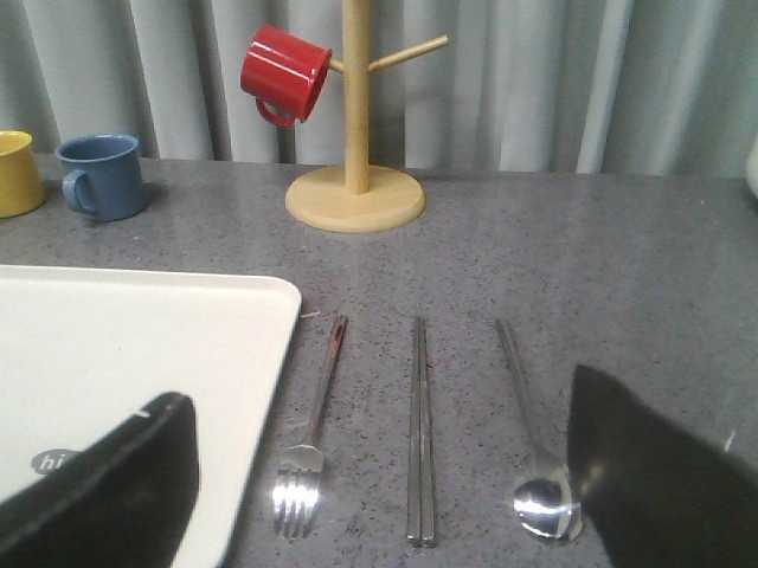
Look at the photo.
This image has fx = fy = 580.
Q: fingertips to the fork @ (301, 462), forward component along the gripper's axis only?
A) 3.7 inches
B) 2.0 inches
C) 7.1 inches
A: C
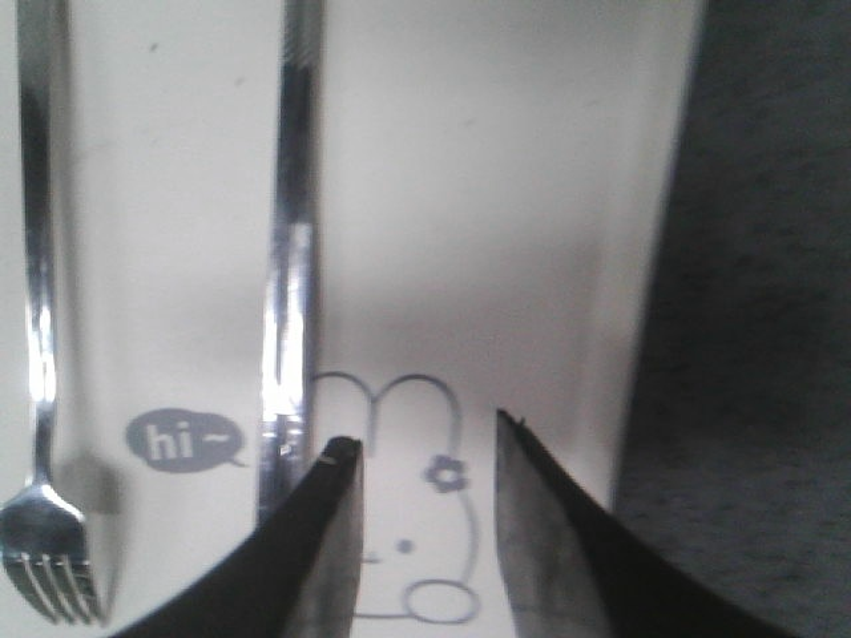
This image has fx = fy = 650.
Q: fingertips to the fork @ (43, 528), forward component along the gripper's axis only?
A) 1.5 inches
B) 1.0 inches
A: A
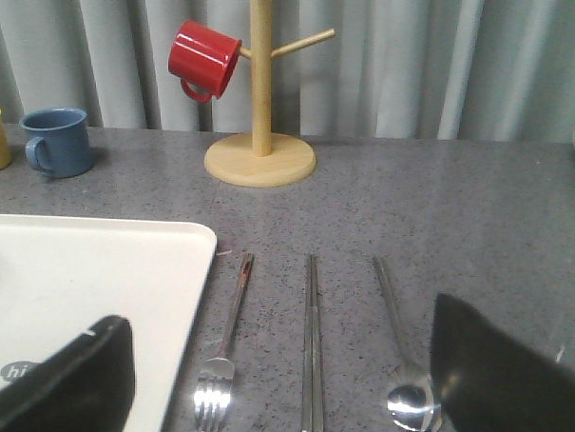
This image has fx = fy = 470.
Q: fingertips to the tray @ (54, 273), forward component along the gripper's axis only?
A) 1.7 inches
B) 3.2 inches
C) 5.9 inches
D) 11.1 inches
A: D
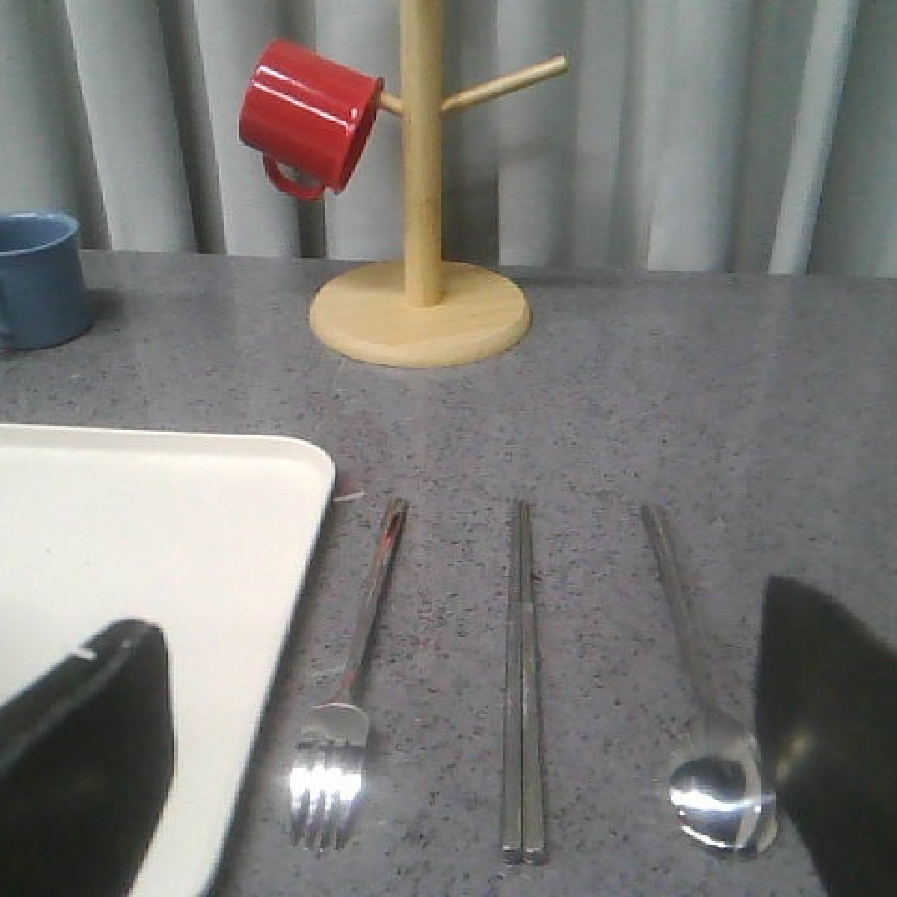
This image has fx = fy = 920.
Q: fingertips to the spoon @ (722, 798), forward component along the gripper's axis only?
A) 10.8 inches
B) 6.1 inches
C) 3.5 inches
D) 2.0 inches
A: B
